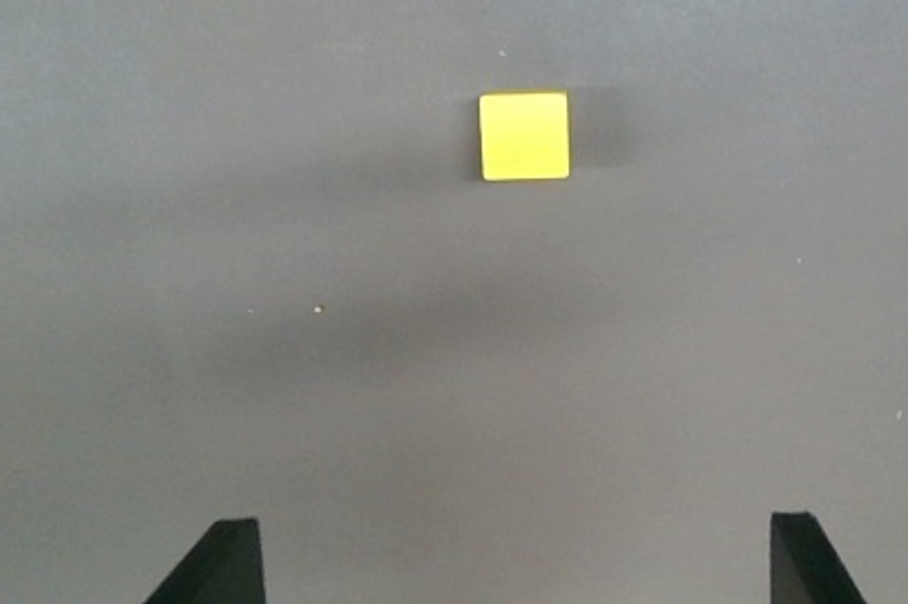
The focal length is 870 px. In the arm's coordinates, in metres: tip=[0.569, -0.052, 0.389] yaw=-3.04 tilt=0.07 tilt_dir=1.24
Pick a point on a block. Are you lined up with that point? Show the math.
Block: at (520, 123)
Where the gripper would land: (569, 199)
Gap right in the image ≈ -0.026 m
Gap up in the image ≈ 0.053 m
Image right, in the arm's axes = (cos(yaw), sin(yaw)) = (cos(-3.04), sin(-3.04)) = (-0.995, -0.101)
Image up, in the arm's axes = (-sin(yaw), cos(yaw)) = (0.101, -0.995)
Move = gap right * image right + gap up * image up = -0.026 * (-0.995, -0.101) + 0.053 * (0.101, -0.995) = (0.031, -0.050) m
Target = tip + move = (0.569, -0.052) + (0.031, -0.050) = (0.600, -0.102) m
Length of the move = sqrt(0.031^2 + (-0.050)^2) = 0.059 m
Lined up (within 0.02 m)? 0.059 >= 0.02, so no
